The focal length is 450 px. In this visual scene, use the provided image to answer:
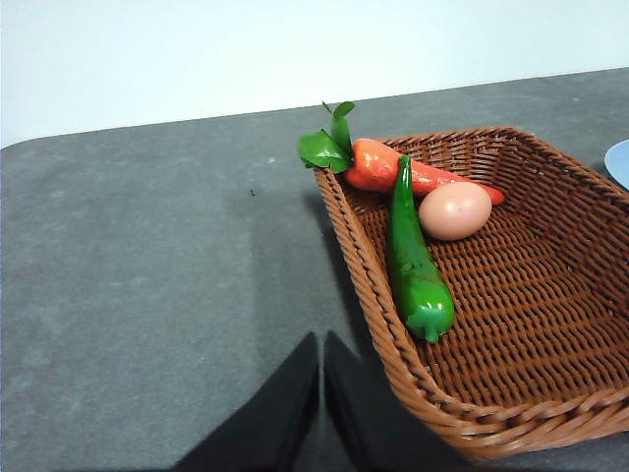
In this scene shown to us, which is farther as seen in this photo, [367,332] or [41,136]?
[41,136]

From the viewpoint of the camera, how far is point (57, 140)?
2.178ft

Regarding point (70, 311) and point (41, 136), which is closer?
point (70, 311)

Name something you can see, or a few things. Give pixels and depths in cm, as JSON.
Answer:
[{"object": "green pepper", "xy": [415, 266], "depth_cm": 28.2}]

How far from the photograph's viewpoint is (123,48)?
24.76 inches

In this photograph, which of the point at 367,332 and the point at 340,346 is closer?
the point at 340,346

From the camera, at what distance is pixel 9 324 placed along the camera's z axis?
32.3 centimetres

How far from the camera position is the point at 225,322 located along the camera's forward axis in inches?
12.30

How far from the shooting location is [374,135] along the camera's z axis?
1.970 ft

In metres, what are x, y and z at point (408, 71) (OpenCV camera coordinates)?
(0.142, -0.271, 0.735)

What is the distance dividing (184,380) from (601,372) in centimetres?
23.8

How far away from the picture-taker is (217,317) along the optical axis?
0.317 m

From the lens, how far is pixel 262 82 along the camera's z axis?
0.697 metres

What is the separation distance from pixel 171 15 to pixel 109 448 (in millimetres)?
575

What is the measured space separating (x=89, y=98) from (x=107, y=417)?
1.813ft

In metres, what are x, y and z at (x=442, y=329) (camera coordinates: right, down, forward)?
(0.068, 0.052, 0.250)

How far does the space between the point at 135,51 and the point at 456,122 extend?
1.518ft

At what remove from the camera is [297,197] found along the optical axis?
0.465m
